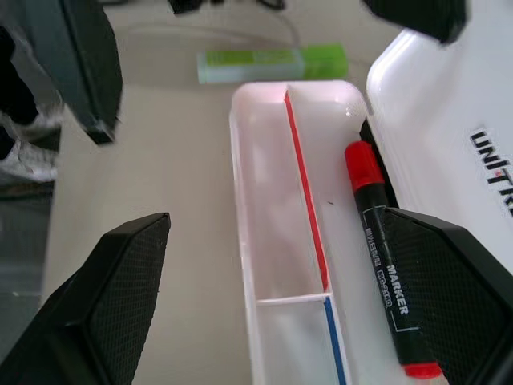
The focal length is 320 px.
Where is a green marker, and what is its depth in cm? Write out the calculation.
Pixel: (272, 63)
Opposite edges: (197, 69), (347, 60)
Span in the image = √((347 - 197)² + (69 - 60)²) = 150 px
True span ≈ 11.3 cm
Depth = focal length · true span / span in the image = 320 · 11.3 / 150 = 24.1 cm
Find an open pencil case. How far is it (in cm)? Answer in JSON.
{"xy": [276, 241], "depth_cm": 18.0}
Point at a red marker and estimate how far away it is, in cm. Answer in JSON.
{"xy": [385, 265], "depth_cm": 15.7}
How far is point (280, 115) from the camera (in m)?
0.214
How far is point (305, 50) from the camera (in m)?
0.240
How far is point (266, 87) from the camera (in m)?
0.208
